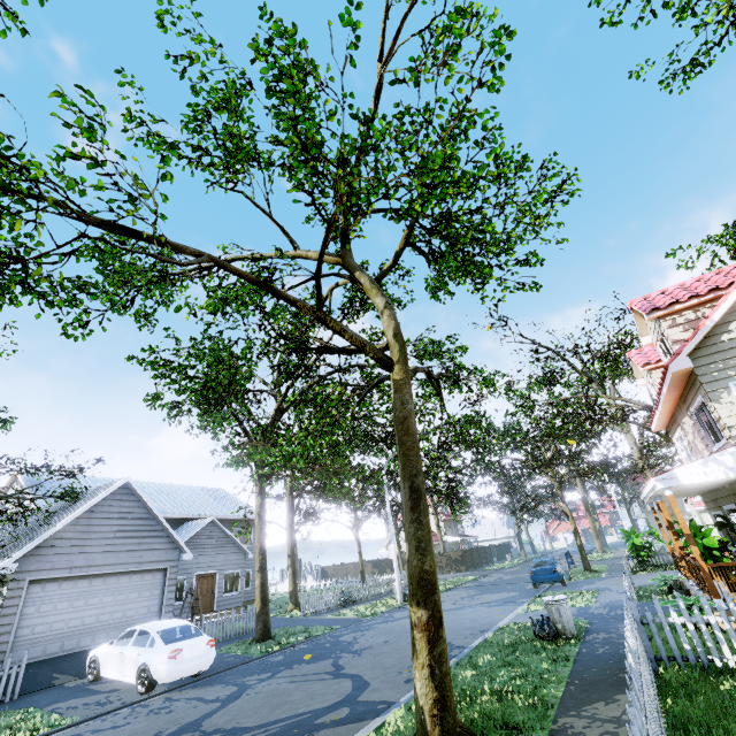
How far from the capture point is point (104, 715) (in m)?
8.66

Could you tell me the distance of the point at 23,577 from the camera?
41.3 ft

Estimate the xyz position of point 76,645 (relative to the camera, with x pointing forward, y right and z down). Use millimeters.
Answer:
(13258, -10503, 10006)

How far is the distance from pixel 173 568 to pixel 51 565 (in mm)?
4739

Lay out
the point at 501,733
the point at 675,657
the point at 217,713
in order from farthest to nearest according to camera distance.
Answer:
the point at 217,713 → the point at 675,657 → the point at 501,733

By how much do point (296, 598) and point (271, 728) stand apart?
1698 cm

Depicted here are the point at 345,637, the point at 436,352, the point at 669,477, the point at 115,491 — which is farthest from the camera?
the point at 436,352

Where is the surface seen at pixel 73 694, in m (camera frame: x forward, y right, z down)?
(10.27, -8.23, 9.10)

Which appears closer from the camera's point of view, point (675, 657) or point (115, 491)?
point (675, 657)

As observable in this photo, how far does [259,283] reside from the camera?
7977 mm

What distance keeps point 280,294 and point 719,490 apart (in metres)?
15.5

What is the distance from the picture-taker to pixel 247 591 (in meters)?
28.3

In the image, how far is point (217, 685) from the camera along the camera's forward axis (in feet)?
32.2

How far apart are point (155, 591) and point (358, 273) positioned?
54.0 ft

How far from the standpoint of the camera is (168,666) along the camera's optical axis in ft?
32.1

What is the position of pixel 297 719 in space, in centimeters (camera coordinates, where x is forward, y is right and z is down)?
(705, -136, 674)

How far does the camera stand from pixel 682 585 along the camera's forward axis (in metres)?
13.6

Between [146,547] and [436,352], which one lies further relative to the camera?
[436,352]

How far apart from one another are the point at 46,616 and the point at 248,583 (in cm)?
1787

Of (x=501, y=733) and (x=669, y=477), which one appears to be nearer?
(x=501, y=733)

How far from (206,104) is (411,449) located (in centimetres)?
866

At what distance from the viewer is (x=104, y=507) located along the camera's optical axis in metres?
15.3

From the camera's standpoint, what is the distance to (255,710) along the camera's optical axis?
25.5 ft
